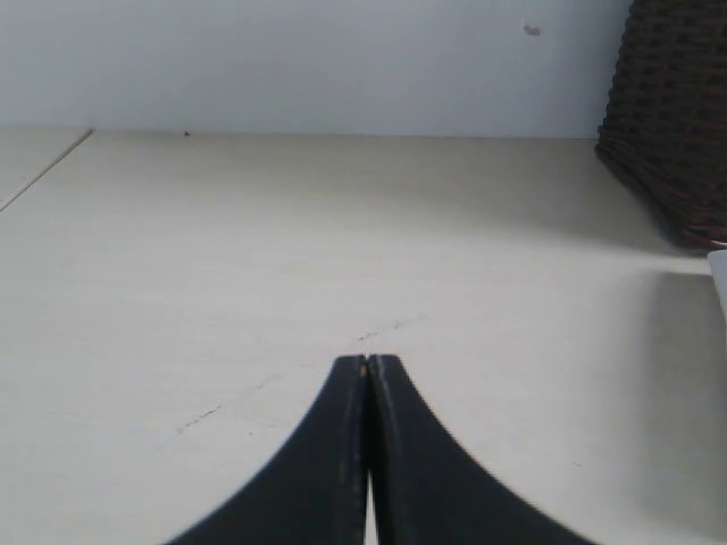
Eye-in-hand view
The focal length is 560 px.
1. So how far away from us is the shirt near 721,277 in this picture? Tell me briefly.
Approximately 41.5 centimetres.
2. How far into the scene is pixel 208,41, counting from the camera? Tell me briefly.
63.6 centimetres or so.
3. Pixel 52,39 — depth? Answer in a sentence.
Its depth is about 64.2 centimetres.
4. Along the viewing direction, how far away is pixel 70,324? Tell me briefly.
Close to 40.4 centimetres.
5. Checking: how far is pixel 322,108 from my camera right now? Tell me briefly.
Maybe 67.5 centimetres.
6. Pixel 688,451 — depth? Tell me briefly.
Roughly 31.3 centimetres.
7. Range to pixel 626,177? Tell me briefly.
57.4 centimetres, roughly.
